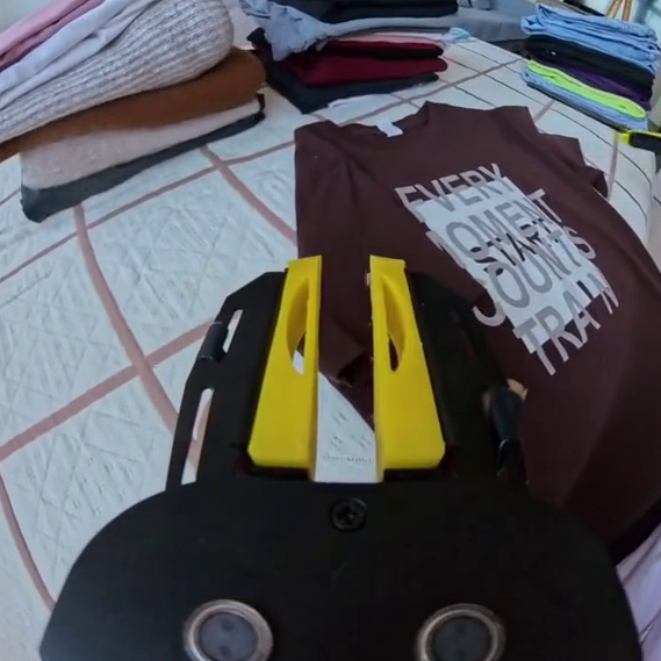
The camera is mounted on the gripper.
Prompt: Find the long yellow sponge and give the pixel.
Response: not in this picture

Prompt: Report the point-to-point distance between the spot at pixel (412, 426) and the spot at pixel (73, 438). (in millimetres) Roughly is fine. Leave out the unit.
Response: 300

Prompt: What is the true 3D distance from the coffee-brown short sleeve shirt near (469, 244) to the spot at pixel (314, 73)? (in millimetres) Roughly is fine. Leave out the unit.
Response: 395

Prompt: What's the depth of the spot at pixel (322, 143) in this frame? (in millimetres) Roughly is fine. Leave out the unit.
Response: 393

